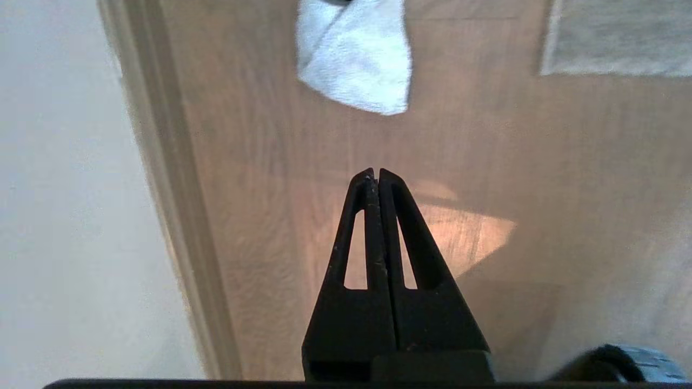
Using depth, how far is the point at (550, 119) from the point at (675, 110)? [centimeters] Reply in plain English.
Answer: ~12.1 centimeters
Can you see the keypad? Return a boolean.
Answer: false
